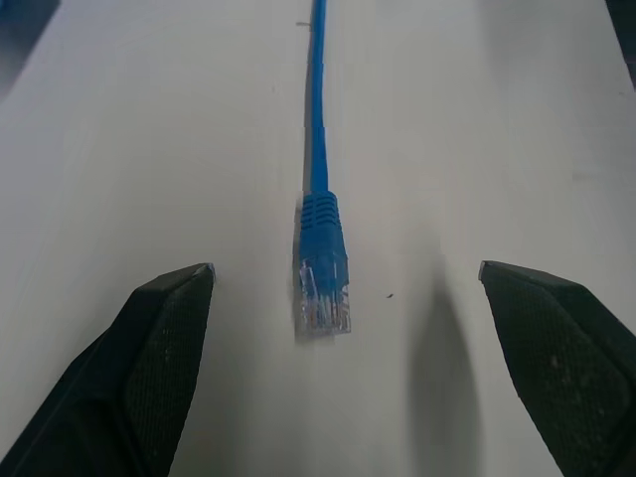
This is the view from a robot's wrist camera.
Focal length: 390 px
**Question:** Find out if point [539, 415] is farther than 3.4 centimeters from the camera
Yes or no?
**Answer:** Yes.

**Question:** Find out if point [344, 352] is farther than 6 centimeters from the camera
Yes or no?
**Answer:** Yes.

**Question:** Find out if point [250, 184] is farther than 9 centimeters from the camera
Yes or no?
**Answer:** Yes.

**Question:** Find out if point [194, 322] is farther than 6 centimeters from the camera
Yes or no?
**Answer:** Yes.

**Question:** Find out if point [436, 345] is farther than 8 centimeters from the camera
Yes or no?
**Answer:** Yes.

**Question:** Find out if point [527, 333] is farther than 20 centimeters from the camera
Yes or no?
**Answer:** No.

